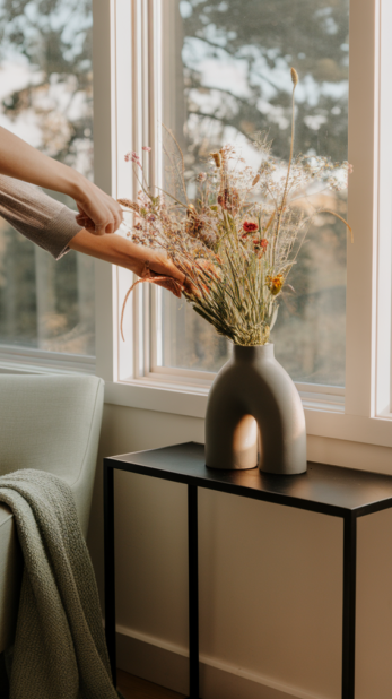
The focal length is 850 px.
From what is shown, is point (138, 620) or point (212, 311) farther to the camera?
point (138, 620)

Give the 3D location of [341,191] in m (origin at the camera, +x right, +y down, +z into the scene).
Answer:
(0.36, -0.38, 2.09)

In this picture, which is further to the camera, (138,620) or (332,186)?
(138,620)

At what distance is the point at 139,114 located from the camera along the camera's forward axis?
254 cm

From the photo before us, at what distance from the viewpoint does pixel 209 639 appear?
2333 millimetres

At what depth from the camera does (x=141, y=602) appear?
2.50 m

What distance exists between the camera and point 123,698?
2191mm

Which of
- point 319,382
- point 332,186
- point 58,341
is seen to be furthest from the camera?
point 58,341

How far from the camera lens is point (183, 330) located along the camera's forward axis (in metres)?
2.54

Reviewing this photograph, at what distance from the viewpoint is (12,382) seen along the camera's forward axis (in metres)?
2.53

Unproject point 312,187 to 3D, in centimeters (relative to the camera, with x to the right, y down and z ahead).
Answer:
(29, -40, 213)

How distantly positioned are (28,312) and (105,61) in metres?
0.95

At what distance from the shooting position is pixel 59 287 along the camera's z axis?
115 inches

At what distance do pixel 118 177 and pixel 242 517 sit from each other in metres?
1.04

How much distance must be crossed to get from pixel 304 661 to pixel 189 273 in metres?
1.00

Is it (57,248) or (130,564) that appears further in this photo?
(130,564)

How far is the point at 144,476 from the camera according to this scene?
2.45 meters

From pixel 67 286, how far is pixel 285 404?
1.27 m

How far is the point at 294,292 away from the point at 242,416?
1.47ft

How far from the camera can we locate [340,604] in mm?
2004

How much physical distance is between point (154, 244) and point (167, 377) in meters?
0.70

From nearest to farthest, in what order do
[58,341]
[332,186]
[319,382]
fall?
[332,186], [319,382], [58,341]

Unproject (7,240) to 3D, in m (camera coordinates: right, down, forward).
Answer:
(-0.68, -0.39, 3.12)
